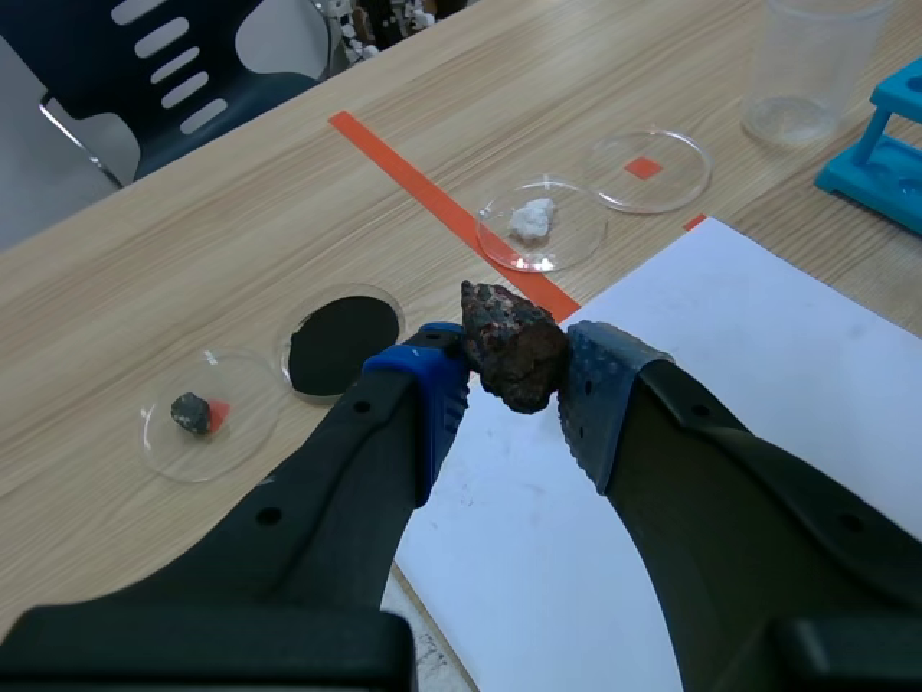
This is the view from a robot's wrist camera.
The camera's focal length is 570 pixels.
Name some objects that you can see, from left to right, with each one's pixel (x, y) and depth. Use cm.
1. dark blue chair: [173, 72], 105.6 cm
2. small dark gray rock: [189, 411], 34.0 cm
3. clear petri dish: [241, 388], 36.8 cm
4. clear petri dish: [323, 345], 37.4 cm
5. white powder clump: [532, 222], 39.3 cm
6. white paper sheet: [535, 581], 27.2 cm
7. clear petri dish: [546, 224], 39.5 cm
8. clear petri dish: [650, 170], 42.4 cm
9. clear plastic cup: [810, 58], 36.5 cm
10. blue test tube rack: [882, 173], 36.6 cm

